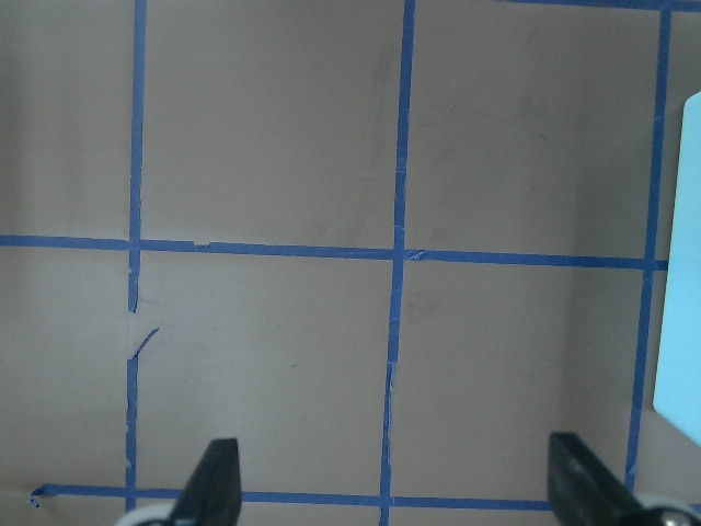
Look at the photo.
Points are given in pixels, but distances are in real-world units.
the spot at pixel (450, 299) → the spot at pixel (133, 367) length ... 0.309 metres.
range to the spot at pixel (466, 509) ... 0.496 metres.
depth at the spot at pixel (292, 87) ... 0.464 metres.
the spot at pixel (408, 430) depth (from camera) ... 0.489 metres.
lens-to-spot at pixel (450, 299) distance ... 0.481 metres.
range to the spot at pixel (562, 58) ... 0.465 metres.
